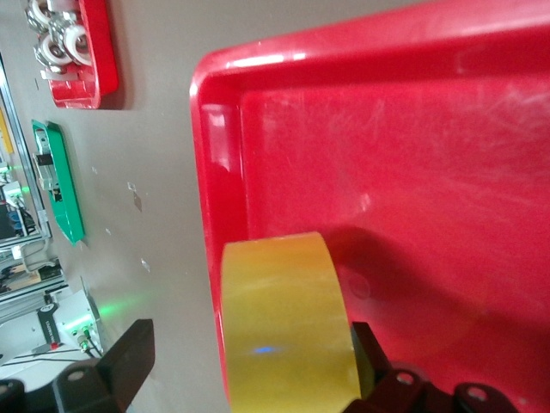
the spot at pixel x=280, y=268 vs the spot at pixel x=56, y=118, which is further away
spot at pixel x=56, y=118
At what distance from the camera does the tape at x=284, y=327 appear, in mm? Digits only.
135
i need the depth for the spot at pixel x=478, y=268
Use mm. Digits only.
144
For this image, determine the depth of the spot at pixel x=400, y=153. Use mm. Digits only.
159
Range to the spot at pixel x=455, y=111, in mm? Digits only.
136
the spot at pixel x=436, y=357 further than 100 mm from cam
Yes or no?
Yes.
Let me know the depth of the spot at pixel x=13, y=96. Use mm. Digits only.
1407
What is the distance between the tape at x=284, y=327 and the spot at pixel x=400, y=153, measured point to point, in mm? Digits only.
96
